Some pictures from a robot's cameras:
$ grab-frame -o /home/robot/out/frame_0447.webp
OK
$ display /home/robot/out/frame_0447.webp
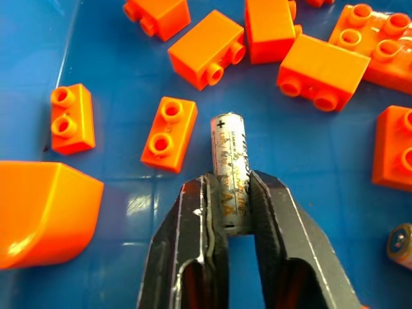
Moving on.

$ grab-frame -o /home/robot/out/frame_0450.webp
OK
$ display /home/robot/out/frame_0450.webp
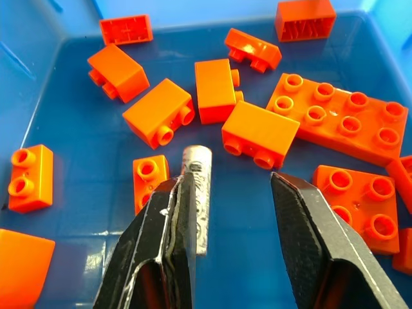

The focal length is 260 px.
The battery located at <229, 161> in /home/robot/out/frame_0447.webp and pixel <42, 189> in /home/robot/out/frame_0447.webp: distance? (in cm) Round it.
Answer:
6
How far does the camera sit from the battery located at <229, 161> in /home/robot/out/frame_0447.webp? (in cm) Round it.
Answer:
9
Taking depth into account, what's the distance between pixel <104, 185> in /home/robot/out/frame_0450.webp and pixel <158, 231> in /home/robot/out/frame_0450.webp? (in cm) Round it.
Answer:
7
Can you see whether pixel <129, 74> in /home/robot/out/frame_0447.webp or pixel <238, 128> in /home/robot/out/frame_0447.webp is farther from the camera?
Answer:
pixel <129, 74> in /home/robot/out/frame_0447.webp
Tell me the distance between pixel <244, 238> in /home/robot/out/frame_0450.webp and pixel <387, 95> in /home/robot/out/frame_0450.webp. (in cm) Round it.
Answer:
11
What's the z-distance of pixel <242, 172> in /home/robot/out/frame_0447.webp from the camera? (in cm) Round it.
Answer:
9
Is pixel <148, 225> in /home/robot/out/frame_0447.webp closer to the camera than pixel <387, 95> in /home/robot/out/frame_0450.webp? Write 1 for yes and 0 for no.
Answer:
1
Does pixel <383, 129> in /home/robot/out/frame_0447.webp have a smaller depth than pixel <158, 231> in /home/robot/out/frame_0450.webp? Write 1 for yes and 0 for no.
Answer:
0
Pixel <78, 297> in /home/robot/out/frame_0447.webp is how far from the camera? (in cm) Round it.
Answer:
10
